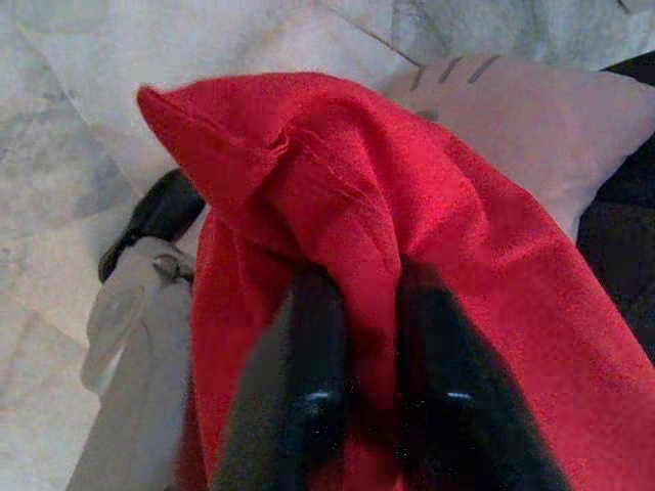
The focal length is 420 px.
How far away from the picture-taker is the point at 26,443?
58.2 centimetres

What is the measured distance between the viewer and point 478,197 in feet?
0.394

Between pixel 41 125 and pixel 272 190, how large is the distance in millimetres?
561

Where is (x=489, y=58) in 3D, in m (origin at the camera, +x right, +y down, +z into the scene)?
(0.211, -0.244, 0.545)

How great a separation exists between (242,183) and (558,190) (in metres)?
0.446

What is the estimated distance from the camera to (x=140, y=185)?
559mm

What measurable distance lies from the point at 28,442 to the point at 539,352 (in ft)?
2.393

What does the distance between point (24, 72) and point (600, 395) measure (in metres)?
0.626

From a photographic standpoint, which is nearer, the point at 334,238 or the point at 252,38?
the point at 334,238

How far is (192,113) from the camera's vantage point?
0.082 meters

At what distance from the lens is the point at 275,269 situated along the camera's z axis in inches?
3.59

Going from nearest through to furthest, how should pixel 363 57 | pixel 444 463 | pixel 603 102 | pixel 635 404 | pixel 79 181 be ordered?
pixel 444 463 < pixel 635 404 < pixel 603 102 < pixel 79 181 < pixel 363 57

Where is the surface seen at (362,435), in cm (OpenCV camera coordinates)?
(0.5, 3.3, 7.0)

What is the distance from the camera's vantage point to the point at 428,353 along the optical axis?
0.203ft

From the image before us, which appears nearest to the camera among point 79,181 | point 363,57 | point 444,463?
point 444,463

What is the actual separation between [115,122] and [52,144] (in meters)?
0.079

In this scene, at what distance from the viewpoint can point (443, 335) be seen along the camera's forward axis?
63 millimetres

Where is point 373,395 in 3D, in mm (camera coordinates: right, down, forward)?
(7, 26, 69)

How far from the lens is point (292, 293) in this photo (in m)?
0.069

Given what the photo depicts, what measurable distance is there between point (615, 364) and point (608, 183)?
1.533ft

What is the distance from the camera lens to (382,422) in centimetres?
6.9

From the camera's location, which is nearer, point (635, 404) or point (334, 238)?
point (334, 238)

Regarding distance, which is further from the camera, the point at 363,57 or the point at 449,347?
the point at 363,57
